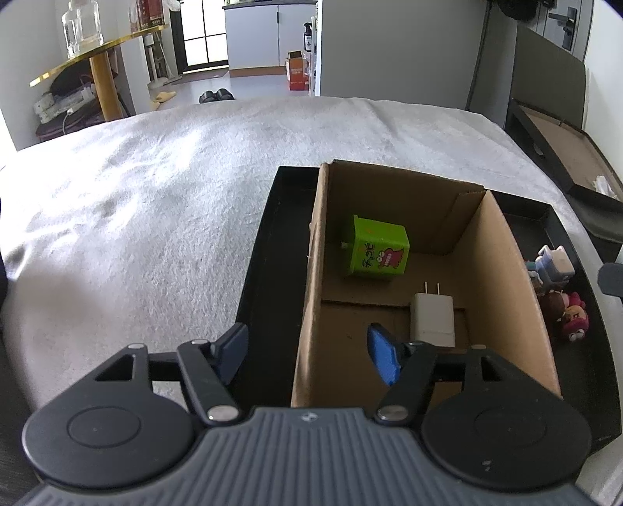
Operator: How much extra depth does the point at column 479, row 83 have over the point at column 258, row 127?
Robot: The point at column 479, row 83 is more remote from the camera than the point at column 258, row 127 by 0.732 metres.
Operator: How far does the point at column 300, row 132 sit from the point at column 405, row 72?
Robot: Straight-line distance, the point at column 405, row 72 to the point at column 300, row 132: 1.280 metres.
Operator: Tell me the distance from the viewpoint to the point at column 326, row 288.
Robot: The camera depth at the point at column 326, row 288 is 0.256 metres.
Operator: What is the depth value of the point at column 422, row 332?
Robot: The range from the camera to the point at column 422, row 332 is 0.213 metres.
